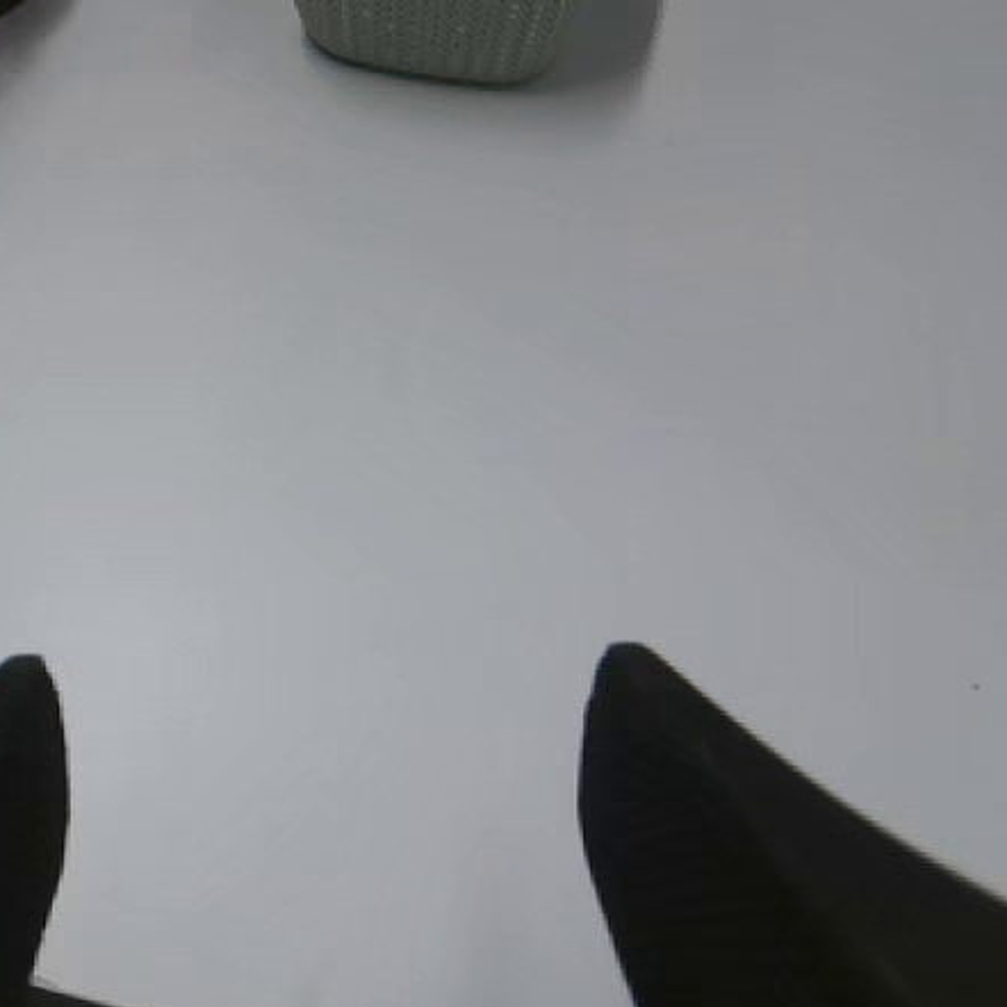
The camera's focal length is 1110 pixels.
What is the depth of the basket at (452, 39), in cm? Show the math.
True size ≈ 10.6 cm
Edges: (315, 42), (557, 42)
Apparent size = 557 − 315 = 242 px
Distance = focal length × true size ÷ apparent size = 1110 × 10.6 ÷ 242 = 48.6 cm
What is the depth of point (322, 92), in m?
0.498
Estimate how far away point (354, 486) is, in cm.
39.5
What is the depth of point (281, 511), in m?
0.389
